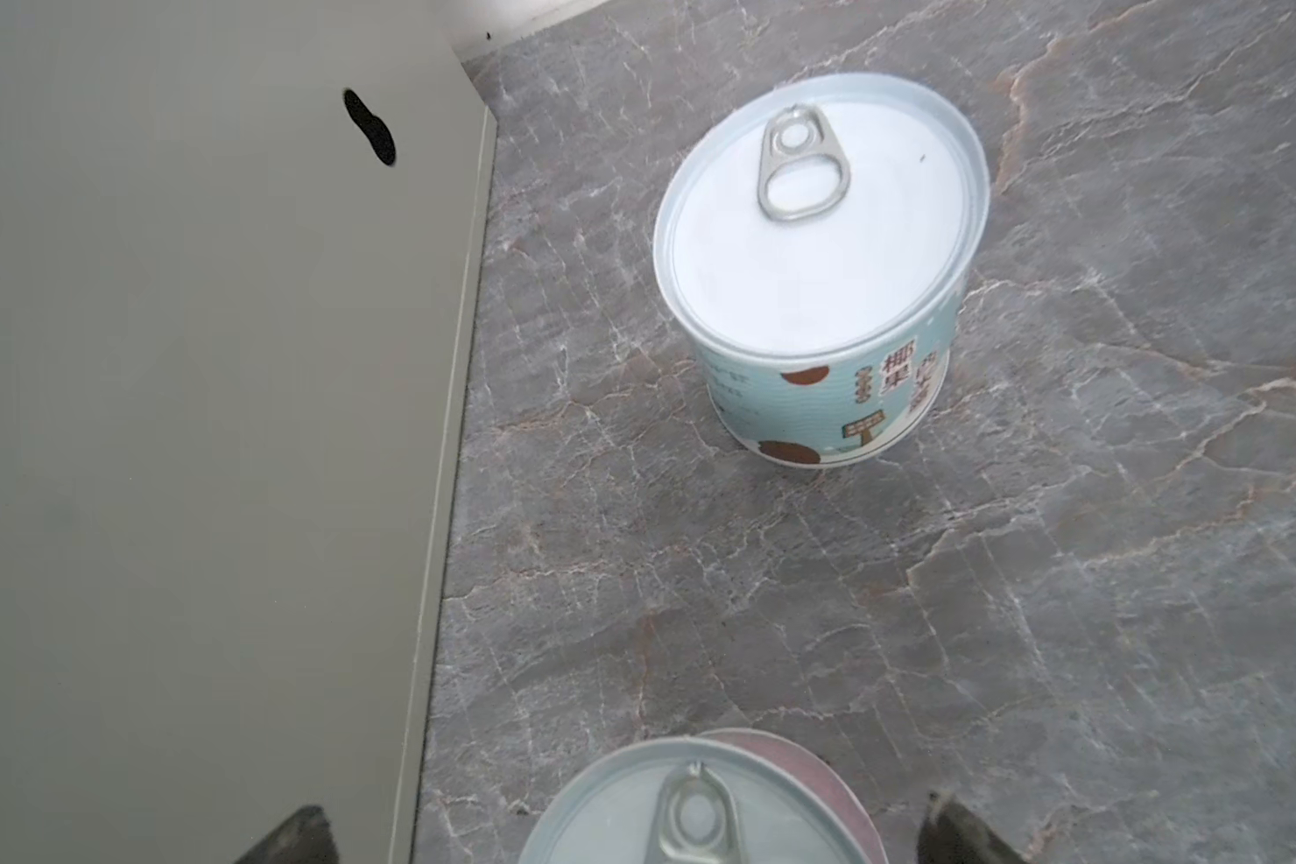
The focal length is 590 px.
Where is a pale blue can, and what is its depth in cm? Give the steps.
Pixel: (823, 213)
Edge pixels: (657, 225), (961, 300)
Span in pixels = sqrt((961 - 657)**2 + (300 - 225)**2) = 313 px
True span ~ 7.3 cm
Depth = focal length * true span / span in pixels = 590 * 7.3 / 313 = 13.8 cm
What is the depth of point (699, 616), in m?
0.18
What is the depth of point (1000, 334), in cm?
17.7
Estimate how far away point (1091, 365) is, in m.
0.17
